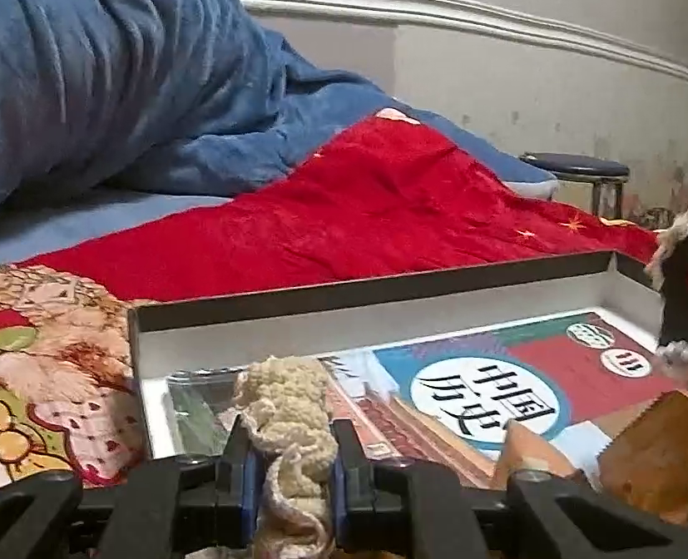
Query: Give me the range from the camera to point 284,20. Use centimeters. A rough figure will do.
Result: 122 centimeters
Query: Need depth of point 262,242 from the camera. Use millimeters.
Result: 516 millimeters
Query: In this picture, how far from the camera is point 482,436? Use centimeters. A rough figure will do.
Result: 26 centimeters
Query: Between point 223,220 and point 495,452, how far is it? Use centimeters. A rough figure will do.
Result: 38 centimeters
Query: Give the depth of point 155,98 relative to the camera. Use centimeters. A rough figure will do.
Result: 65 centimeters
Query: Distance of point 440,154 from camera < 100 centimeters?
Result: yes
